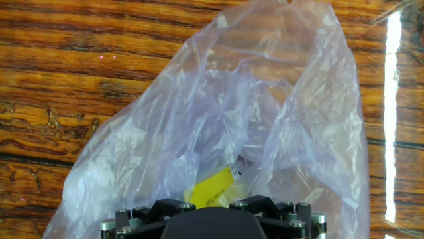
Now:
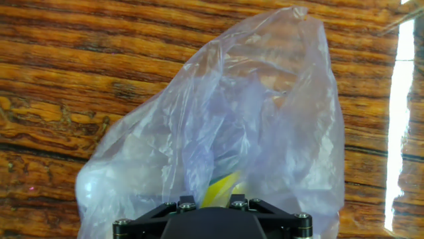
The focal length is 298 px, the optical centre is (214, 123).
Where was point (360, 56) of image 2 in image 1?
[354, 45]
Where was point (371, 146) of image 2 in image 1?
[371, 135]
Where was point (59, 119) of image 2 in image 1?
[47, 123]
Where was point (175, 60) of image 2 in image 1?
[165, 57]
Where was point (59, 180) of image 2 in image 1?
[48, 187]
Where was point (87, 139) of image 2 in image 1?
[77, 142]
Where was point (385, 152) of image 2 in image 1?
[383, 141]
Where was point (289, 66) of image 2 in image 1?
[284, 56]
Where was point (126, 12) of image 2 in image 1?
[113, 10]
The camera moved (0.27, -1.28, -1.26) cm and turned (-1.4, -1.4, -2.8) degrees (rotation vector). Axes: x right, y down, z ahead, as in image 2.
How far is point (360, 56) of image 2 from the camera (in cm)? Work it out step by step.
In image 1: (354, 45)
Lens distortion: small
Without the rotation = (354, 45) rotated by (1.4, 1.4, 2.8) degrees = (368, 43)
Shift in y = 43 - 56 = -13 px
Pixels from centre = 43 - 123 = -80 px
Depth = (focal length * move down - pixels from centre * move ahead) / shift = (298 * (-1.28) - (-80) * (-1.26)) / (-13) = (-381.44 - 100.8) / (-13) = -482.24 / (-13) = 37.1 cm
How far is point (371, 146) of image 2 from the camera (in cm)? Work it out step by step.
In image 1: (371, 135)
Lens distortion: small
Without the rotation = (371, 135) rotated by (1.4, 1.4, 2.8) degrees = (380, 136)
Shift in y = 136 - 146 = -10 px
Pixels from centre = 136 - 123 = 13 px
Depth = (focal length * move down - pixels from centre * move ahead) / shift = (298 * (-1.28) - 13 * (-1.26)) / (-10) = (-381.44 - (-16.38)) / (-10) = -365.06 / (-10) = 36.5 cm
